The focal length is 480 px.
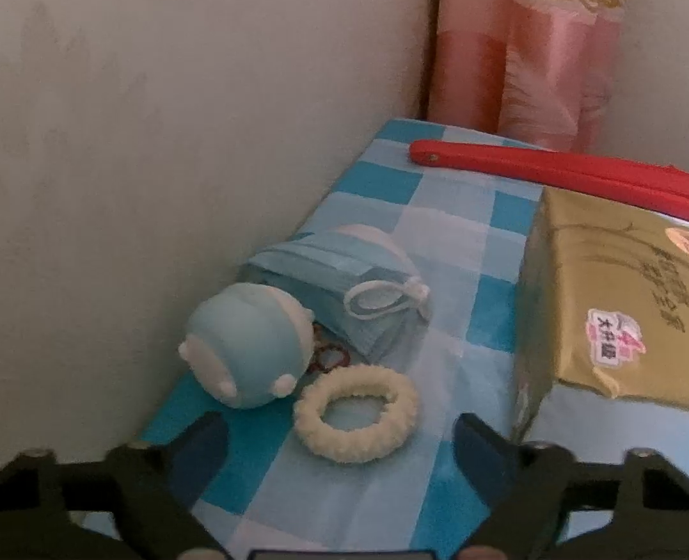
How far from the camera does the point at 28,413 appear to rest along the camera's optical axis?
11.6cm

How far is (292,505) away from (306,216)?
0.196m

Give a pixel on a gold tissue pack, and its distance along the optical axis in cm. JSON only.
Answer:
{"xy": [636, 320], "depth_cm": 14.3}

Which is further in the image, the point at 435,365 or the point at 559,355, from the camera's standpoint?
the point at 435,365

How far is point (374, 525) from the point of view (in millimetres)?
149

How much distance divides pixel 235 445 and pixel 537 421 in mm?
111

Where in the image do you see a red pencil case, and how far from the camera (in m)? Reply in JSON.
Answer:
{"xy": [559, 176], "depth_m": 0.368}

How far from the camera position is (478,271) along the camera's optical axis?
0.886ft

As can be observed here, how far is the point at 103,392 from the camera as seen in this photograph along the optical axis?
0.496 ft

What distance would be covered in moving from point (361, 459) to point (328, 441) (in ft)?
0.045

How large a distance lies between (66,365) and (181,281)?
6.7 cm

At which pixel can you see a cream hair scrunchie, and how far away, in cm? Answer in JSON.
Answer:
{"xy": [356, 413], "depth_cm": 18.7}

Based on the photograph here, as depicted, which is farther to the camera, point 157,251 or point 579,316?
point 157,251

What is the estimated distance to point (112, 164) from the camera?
0.133 meters

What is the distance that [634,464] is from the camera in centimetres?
8.2

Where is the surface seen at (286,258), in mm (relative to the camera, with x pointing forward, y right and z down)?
(222, -27, -10)

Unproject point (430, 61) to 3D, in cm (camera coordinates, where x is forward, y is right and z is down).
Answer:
(59.4, 11.6, -29.9)

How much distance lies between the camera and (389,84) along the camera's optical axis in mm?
427

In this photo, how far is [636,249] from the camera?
7.08 inches

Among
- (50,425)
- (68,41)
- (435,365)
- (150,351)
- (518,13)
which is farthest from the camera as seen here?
(518,13)

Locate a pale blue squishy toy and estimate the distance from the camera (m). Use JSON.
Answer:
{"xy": [245, 355], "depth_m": 0.164}
